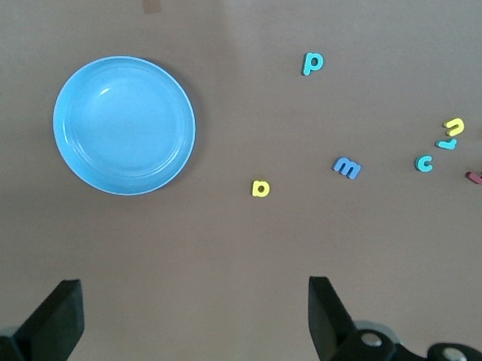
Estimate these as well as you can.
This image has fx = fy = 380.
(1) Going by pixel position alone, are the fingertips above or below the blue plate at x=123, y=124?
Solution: below
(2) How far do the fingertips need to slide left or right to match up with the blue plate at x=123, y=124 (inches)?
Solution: 5.2 to the left
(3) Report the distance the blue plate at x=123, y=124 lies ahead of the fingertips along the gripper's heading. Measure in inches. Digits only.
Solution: 15.4
